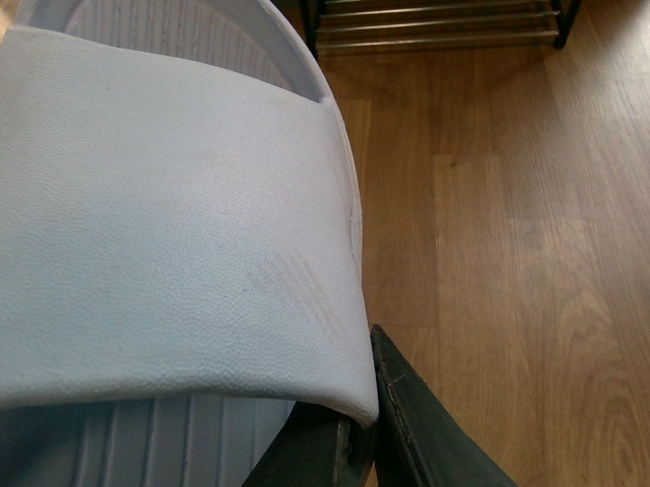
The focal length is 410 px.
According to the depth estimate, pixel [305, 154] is 8cm from the camera.
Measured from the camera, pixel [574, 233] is 55cm away.
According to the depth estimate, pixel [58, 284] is 6cm from the camera.
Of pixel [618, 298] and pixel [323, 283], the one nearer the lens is pixel [323, 283].
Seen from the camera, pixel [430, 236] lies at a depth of 58cm.
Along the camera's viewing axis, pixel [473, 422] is 46cm out.
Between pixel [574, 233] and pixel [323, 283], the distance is 59cm.
